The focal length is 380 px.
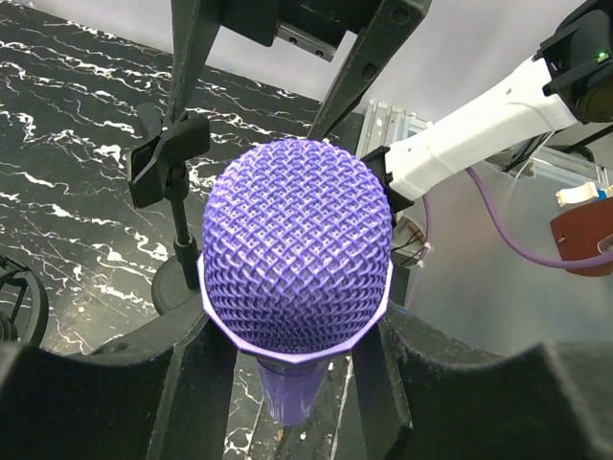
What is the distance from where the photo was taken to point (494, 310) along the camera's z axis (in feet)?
1.91

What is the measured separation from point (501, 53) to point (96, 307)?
2.372 feet

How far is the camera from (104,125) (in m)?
0.62

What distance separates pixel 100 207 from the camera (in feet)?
1.80

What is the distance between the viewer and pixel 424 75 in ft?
2.22

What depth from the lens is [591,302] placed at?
61.9 cm

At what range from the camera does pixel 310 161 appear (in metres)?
0.08

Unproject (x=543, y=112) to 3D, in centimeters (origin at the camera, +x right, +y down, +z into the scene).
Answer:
(22.6, -11.1, 34.3)

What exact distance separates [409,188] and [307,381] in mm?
379

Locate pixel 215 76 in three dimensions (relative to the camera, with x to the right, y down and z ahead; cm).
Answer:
(-16.1, -30.2, 71.8)

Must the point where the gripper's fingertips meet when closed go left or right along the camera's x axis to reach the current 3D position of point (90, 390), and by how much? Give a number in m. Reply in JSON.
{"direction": "left", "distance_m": 0.016}

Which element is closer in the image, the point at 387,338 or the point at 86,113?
the point at 387,338

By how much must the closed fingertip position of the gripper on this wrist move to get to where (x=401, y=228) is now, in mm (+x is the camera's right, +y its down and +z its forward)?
(170, -26, 469)

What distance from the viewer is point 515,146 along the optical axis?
71.3cm

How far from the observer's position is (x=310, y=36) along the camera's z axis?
0.815ft

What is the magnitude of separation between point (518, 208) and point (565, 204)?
9.5cm

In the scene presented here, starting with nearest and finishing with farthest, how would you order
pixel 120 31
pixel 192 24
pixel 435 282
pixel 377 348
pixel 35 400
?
pixel 35 400, pixel 377 348, pixel 192 24, pixel 435 282, pixel 120 31

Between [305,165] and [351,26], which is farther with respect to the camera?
[351,26]

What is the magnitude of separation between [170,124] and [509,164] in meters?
0.69

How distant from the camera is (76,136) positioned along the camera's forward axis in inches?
23.65

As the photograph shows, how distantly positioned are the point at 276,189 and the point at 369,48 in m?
0.15

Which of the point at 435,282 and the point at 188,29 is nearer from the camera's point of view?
the point at 188,29

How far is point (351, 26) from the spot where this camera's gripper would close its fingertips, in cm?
15.5

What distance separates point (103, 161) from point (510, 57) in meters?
0.68

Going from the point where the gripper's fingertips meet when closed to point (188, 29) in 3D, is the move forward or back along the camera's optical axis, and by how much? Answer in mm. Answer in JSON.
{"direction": "forward", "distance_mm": 56}

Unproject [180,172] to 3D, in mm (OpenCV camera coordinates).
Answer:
(-92, -46, 289)

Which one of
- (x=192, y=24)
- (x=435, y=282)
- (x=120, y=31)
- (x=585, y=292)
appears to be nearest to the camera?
(x=192, y=24)
